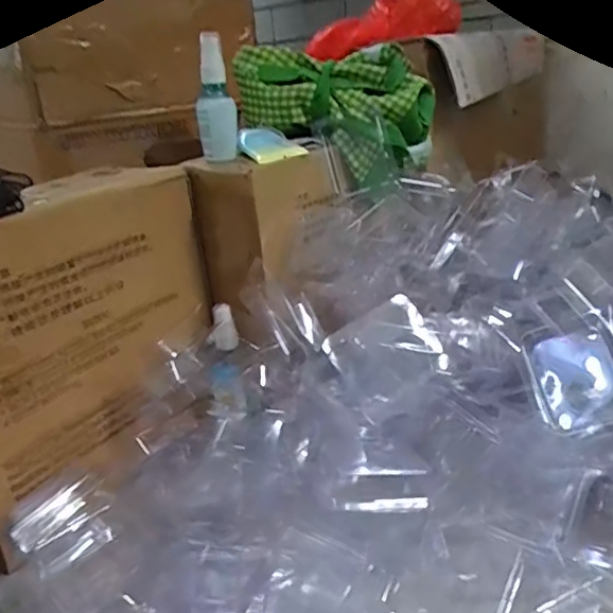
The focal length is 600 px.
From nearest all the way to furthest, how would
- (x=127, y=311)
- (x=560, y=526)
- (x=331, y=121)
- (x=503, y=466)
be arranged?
1. (x=560, y=526)
2. (x=503, y=466)
3. (x=127, y=311)
4. (x=331, y=121)

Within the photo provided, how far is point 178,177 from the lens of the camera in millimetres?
596

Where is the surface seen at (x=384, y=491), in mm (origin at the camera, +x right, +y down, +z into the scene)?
(62, 147, 479)

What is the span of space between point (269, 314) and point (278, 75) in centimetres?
29.4

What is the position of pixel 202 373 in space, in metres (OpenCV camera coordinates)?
(-0.104, 0.067, 0.599)

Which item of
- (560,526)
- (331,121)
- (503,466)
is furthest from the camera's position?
(331,121)

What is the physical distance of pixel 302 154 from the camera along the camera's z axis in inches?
23.98

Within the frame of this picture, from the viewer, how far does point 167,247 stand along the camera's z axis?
597 millimetres

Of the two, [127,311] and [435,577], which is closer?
[435,577]

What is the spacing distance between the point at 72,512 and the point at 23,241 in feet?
0.728

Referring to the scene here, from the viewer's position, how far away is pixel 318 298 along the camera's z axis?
64.2 cm

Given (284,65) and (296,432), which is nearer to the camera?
(296,432)

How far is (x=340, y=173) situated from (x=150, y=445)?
0.345 meters

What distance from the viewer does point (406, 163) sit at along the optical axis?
26.08 inches

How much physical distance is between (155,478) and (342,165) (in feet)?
1.234

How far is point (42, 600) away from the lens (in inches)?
17.48

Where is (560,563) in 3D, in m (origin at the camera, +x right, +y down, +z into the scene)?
(0.177, 0.179, 0.419)

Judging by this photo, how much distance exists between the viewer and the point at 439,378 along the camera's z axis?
1.659ft

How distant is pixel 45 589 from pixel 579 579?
38.7 cm

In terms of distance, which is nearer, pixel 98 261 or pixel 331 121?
pixel 98 261

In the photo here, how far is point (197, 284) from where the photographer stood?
636 mm

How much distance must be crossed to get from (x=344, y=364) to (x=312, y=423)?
0.202 feet

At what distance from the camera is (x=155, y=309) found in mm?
593
